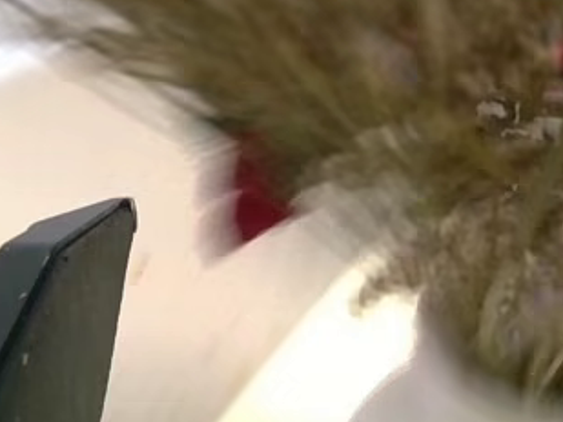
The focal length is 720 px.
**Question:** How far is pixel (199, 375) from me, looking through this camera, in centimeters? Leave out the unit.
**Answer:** 29.3

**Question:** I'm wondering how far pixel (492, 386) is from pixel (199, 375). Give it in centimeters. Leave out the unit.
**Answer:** 19.9

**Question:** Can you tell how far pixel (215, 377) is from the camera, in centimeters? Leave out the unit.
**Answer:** 29.2

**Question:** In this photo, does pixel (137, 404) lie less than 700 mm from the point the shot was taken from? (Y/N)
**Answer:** Y

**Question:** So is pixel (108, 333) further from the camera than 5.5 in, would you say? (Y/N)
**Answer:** N

